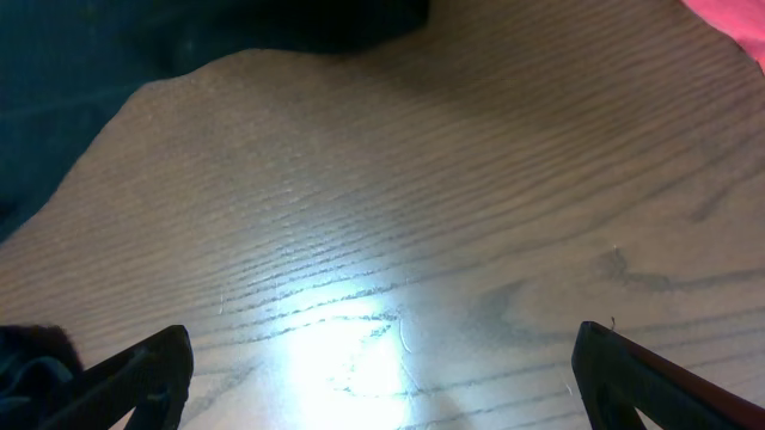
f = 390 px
alignment offset from the gripper axis to the fabric seen at <89, 48> ... left 14.8 centimetres; up 6.6 centimetres
approach-axis distance from the gripper tips to the fabric seen at <89, 48> ... 13.9 centimetres
